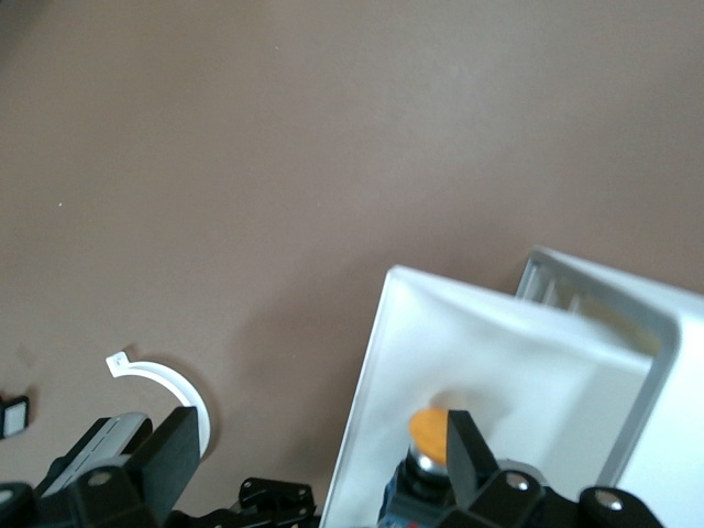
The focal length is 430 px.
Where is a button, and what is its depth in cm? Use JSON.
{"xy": [428, 436], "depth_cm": 23.0}
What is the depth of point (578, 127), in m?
0.403
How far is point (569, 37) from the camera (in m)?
0.392
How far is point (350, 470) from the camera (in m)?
0.274
